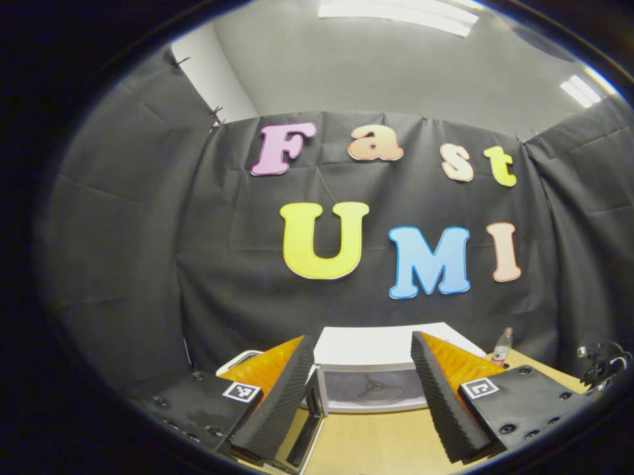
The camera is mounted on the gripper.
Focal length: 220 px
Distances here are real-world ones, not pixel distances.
Operator: For the log: distance between point (253, 289) and point (317, 108)? A rough figure will do.
Robot: 2276 mm.
Operator: Depth ordering question: point (327, 287) in front of point (317, 108) relative to the camera? Reply YES or NO.
Robot: YES.
Operator: how far apart point (228, 247) and point (342, 135)
A rough figure will do.
Robot: 765 mm.
Operator: What depth does the camera see point (206, 110) at? A rough figure will do.
Robot: 907 mm.
Operator: What's the length of the vector from point (421, 224) to point (206, 110)? A rough figure will do.
Robot: 1376 mm.
